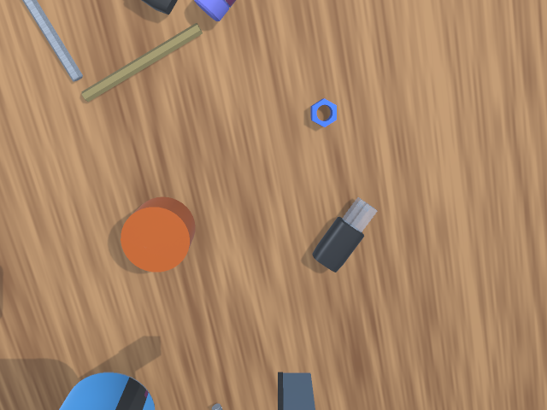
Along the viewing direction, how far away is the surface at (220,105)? roughly 0.239 metres
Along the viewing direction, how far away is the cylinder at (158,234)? roughly 0.228 metres
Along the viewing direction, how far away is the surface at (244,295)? roughly 0.264 metres
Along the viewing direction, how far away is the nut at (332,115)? roughly 0.237 metres
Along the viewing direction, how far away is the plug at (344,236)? roughly 0.244 metres
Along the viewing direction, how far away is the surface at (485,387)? roughly 0.287 metres
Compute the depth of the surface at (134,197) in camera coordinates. roughly 0.248 metres
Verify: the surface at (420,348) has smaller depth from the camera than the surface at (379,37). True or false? false
